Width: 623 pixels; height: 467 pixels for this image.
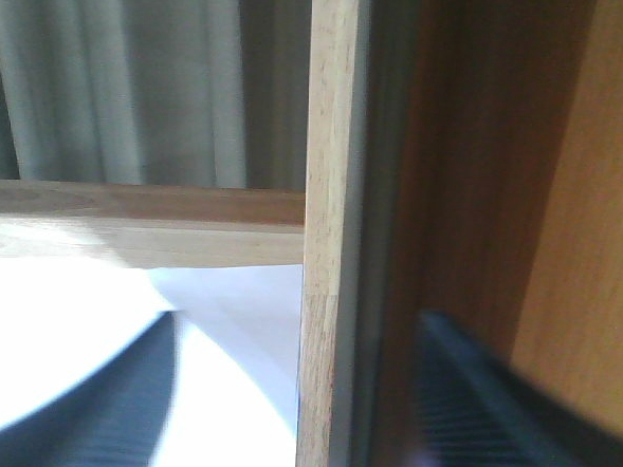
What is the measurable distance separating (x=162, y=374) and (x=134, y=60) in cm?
58.7

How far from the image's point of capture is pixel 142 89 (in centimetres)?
62.6

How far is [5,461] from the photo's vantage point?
6.3 cm

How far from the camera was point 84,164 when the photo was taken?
0.661m

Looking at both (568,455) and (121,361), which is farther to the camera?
(121,361)

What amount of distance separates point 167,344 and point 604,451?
0.079 meters

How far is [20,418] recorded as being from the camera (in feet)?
0.250

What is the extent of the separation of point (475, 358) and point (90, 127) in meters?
0.658

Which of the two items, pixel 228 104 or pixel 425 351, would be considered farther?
pixel 228 104

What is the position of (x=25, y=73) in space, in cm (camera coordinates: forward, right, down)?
(60.4, -33.2, -18.7)

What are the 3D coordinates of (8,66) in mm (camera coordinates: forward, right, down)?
(593, -346, -192)

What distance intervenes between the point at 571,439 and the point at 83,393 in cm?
7.1

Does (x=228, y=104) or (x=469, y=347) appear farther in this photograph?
(x=228, y=104)

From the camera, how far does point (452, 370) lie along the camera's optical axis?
94 millimetres

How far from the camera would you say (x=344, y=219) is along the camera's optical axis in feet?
0.418

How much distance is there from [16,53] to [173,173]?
219mm

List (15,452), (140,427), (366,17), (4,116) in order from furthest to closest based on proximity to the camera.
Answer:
(4,116) → (366,17) → (140,427) → (15,452)

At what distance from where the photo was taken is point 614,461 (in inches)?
2.53

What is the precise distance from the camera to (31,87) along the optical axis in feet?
2.001

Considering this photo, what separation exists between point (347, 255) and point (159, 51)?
0.563 meters

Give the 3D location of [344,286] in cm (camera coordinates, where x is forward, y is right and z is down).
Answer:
(13.4, 0.8, 1.4)

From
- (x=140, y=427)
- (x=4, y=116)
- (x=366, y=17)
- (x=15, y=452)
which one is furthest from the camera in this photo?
(x=4, y=116)

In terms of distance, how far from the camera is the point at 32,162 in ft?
2.067
